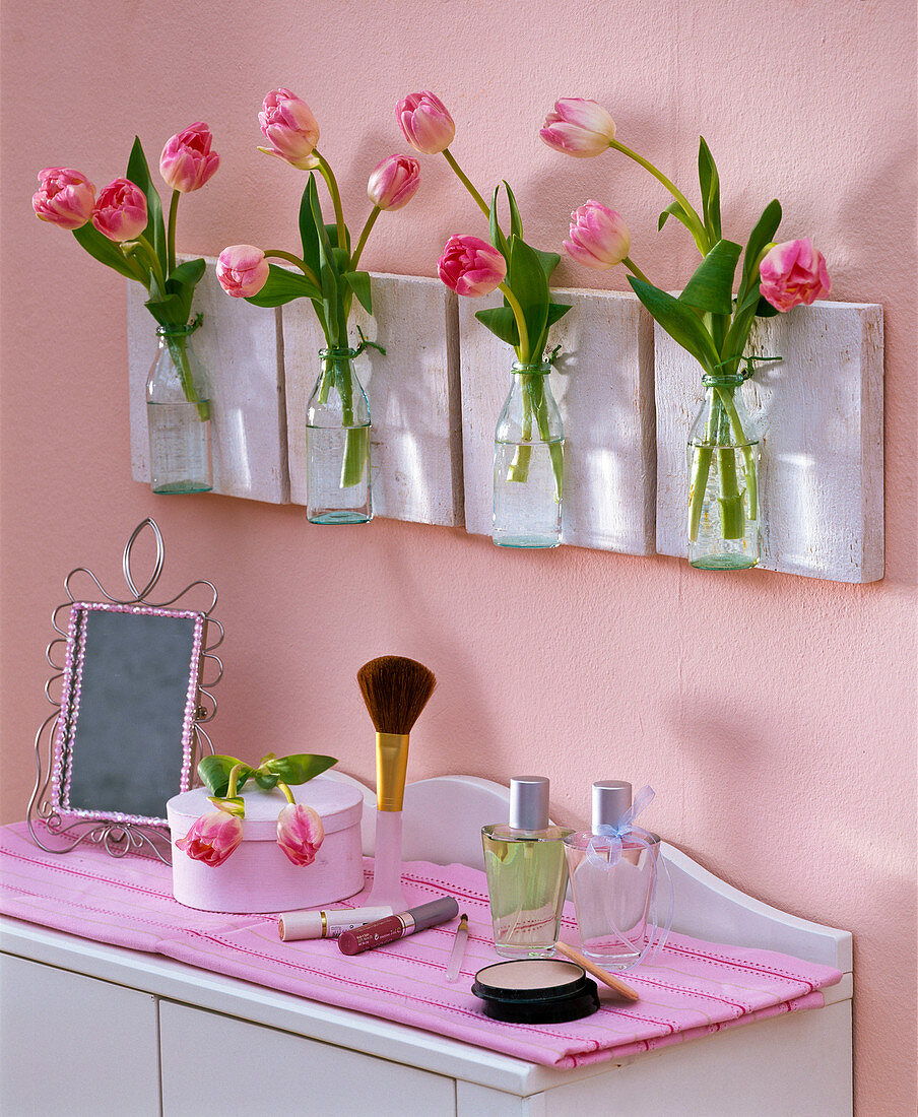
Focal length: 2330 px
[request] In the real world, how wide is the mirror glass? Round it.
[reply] 0.1 meters
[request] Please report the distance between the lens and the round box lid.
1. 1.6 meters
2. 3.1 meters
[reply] 1
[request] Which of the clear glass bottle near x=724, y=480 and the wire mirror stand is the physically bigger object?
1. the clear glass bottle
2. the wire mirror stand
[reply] 2
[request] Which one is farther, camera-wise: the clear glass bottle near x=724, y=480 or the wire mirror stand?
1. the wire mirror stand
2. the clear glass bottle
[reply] 1
